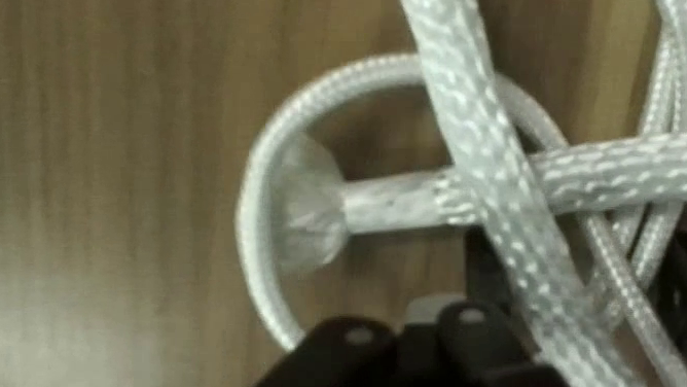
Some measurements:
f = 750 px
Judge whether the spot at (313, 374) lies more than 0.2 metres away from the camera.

No.

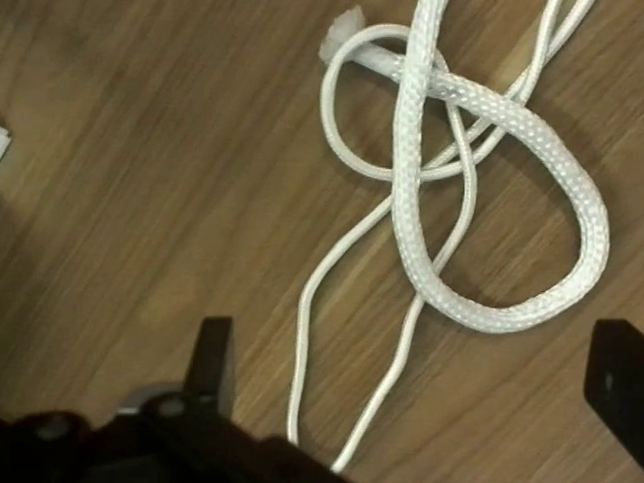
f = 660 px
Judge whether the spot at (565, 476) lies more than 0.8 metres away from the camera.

No.

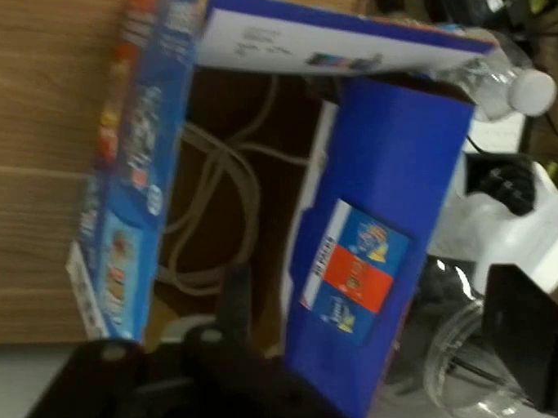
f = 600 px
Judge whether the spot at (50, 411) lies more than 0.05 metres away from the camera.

Yes.

